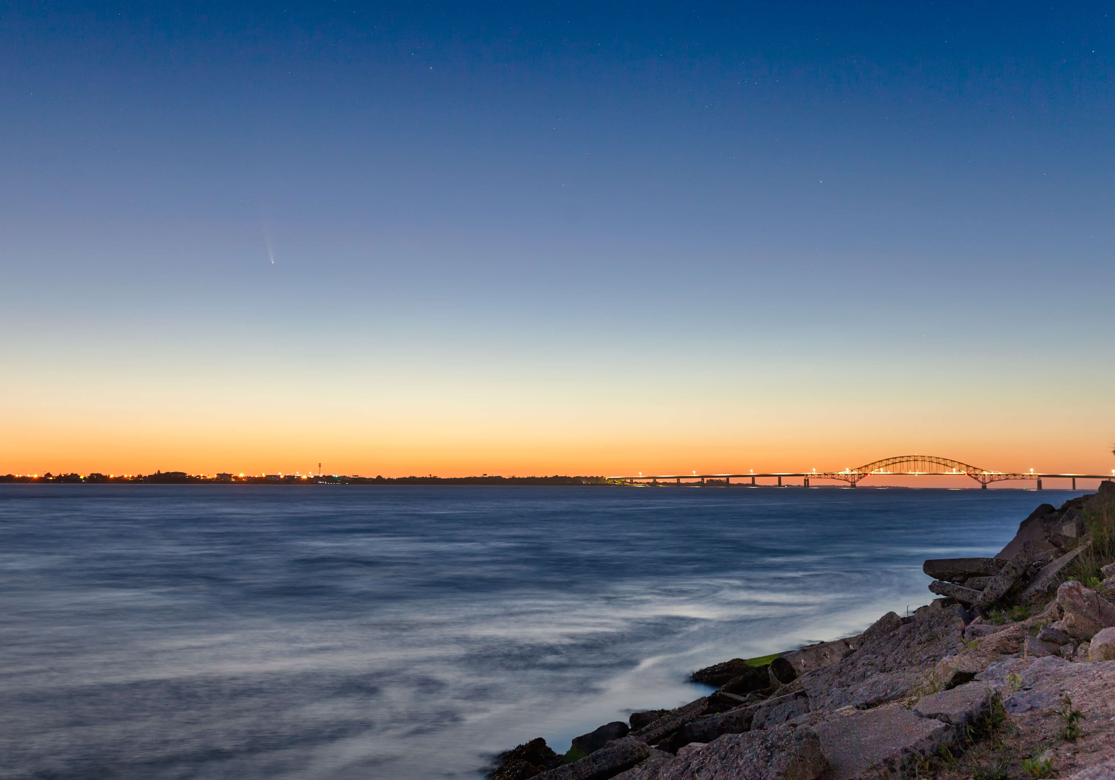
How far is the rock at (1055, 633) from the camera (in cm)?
825.8
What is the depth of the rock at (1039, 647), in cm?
819.5
